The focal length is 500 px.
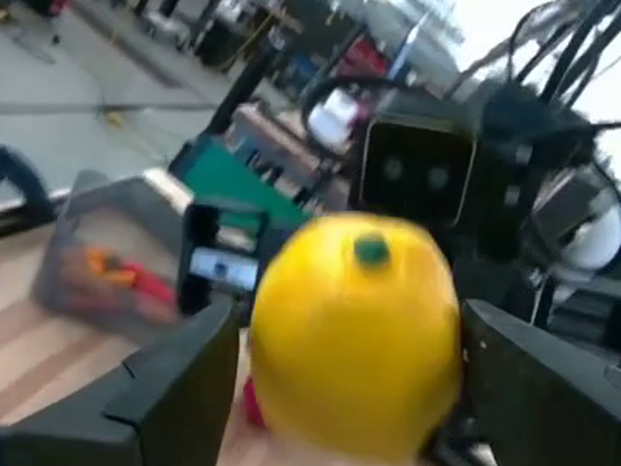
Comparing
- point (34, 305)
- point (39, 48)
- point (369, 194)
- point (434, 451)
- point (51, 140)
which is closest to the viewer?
point (369, 194)

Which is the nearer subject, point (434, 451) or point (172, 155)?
point (434, 451)

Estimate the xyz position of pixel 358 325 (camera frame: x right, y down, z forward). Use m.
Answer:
(0.009, 0.017, 0.093)

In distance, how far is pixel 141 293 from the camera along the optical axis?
19.83 inches

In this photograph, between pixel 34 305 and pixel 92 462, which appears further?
pixel 34 305

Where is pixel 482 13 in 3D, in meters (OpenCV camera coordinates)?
(1.536, -1.965, 4.492)

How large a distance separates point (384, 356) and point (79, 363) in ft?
1.285

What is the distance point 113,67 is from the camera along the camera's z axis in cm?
392.5

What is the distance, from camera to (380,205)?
216 millimetres

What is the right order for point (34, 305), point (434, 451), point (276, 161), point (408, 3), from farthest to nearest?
point (408, 3)
point (276, 161)
point (434, 451)
point (34, 305)

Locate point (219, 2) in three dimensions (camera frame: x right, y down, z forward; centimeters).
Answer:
(-90.5, -228.2, 496.9)

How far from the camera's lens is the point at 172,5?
16.415ft

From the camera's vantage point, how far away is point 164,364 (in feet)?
0.239

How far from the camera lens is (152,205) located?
2.151 ft

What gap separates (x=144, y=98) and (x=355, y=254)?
13.354 ft

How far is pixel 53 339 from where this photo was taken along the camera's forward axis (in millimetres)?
414

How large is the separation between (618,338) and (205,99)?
4921 millimetres

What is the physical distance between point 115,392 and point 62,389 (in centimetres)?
37.5

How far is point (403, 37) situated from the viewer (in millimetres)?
4706

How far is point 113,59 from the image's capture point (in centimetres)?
406.5

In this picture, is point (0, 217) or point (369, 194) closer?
point (369, 194)

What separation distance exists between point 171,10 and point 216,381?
5587mm

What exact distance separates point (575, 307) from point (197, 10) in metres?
5.457
